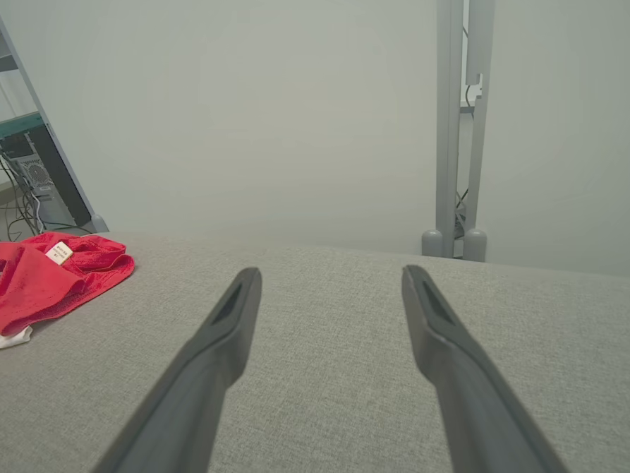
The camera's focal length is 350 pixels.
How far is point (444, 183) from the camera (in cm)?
60.6
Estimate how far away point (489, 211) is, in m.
0.607
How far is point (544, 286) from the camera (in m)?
0.299
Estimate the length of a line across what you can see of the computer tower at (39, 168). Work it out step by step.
Physical size ≈ 41.4 cm
Opposite edges: (21, 132), (68, 225)
Apparent size = √((68 − 21)² + (225 − 132)²) = 104 px
